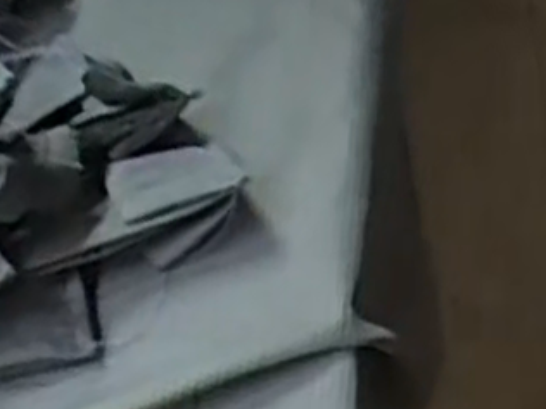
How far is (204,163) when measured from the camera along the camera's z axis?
0.554 m

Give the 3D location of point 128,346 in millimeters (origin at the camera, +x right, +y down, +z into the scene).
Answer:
(-53, 53, 482)

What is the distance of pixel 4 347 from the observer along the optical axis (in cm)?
48.3

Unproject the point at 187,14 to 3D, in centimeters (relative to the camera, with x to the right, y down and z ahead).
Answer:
(-4.4, -9.9, 66.6)

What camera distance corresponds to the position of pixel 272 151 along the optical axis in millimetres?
559

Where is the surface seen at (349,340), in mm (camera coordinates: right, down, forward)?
(30, 52, 484)

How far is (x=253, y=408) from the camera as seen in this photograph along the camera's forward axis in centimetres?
45.7

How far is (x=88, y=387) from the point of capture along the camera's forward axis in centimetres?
46.9

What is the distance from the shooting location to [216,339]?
1.590 ft

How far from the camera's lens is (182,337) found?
0.486 meters

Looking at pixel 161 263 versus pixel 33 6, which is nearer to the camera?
pixel 161 263

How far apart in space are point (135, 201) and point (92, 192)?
37 mm

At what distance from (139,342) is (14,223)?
0.067 metres

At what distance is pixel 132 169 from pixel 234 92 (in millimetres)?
67

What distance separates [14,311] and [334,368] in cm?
12.4

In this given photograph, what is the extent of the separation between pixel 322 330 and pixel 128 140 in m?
0.134

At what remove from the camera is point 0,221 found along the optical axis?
0.493 m

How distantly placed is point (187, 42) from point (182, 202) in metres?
0.126

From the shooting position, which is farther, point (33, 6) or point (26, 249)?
point (33, 6)

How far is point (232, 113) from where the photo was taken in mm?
573
